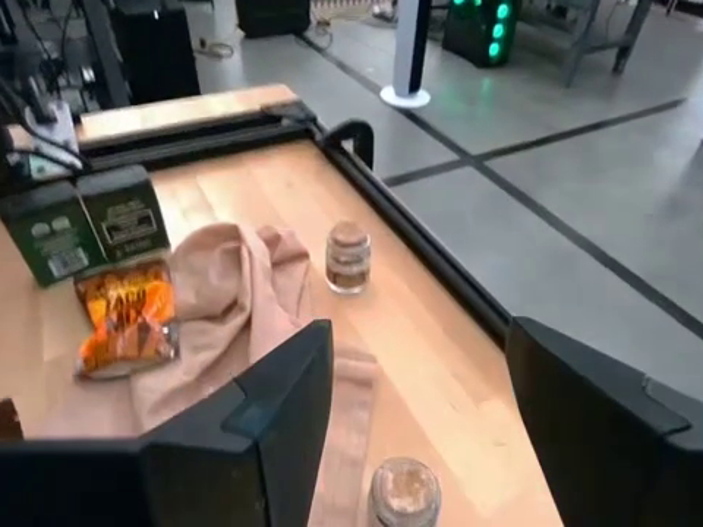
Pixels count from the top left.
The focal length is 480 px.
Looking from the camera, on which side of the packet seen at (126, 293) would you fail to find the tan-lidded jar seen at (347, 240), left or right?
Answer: Left
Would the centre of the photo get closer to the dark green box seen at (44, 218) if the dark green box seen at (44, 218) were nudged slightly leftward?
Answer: No
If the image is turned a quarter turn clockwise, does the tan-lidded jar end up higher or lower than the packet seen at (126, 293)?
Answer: Lower
